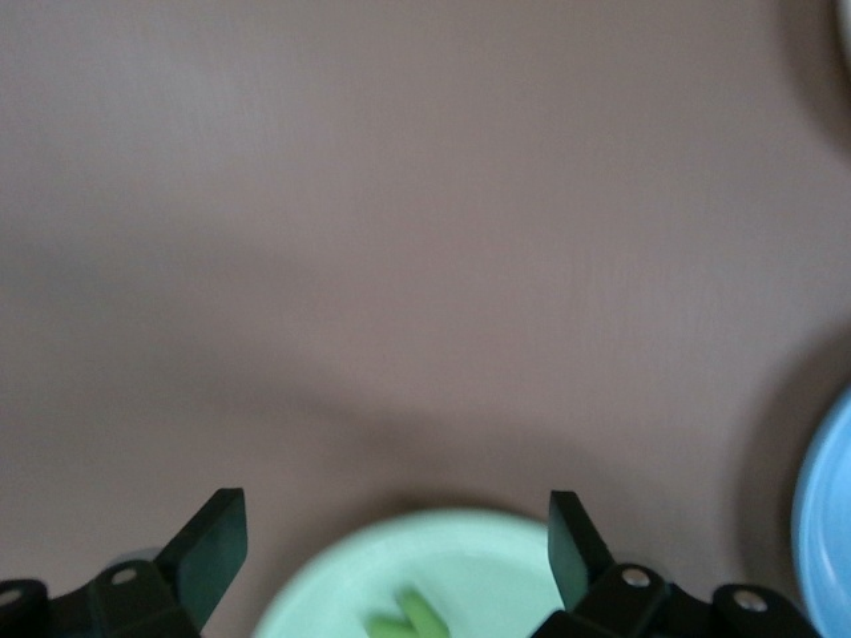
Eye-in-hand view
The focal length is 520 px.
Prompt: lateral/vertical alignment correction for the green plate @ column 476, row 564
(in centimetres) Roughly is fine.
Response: Right 3 cm, down 6 cm.

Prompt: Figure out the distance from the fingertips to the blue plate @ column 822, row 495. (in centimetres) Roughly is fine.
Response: Approximately 20 cm.

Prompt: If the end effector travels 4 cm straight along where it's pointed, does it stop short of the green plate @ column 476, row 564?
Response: Yes.

